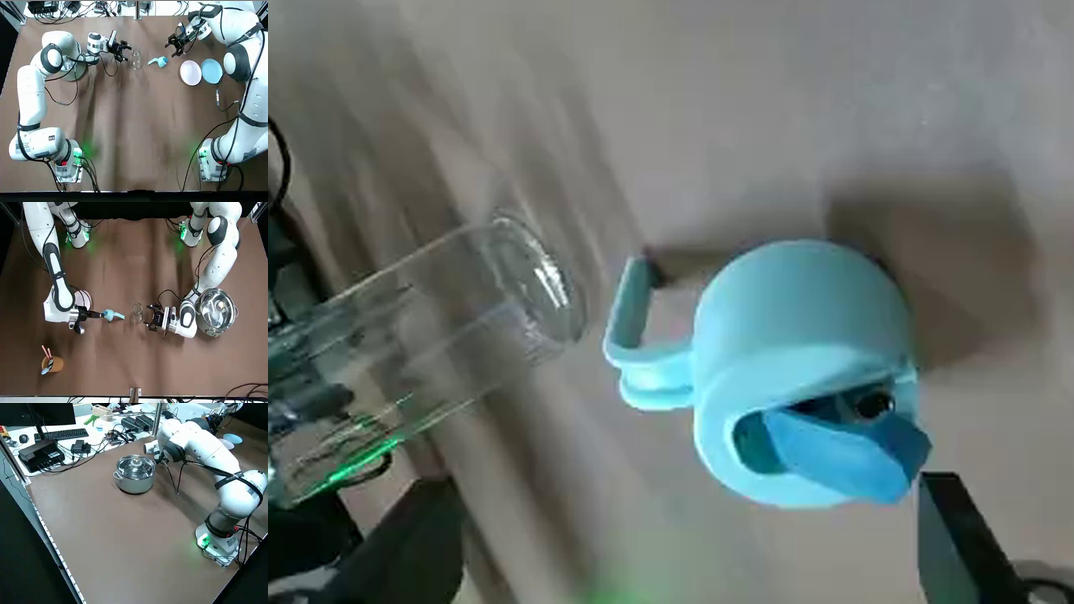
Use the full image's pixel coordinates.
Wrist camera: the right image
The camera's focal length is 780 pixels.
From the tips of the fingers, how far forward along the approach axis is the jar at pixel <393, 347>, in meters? Approx. 0.171 meters.
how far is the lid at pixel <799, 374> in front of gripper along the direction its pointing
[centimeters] 3.7 centimeters.
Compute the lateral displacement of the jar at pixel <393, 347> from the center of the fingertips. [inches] Best guess: 5.4 inches to the left.
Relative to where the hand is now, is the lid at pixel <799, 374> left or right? Right for the lid at pixel <799, 374>.
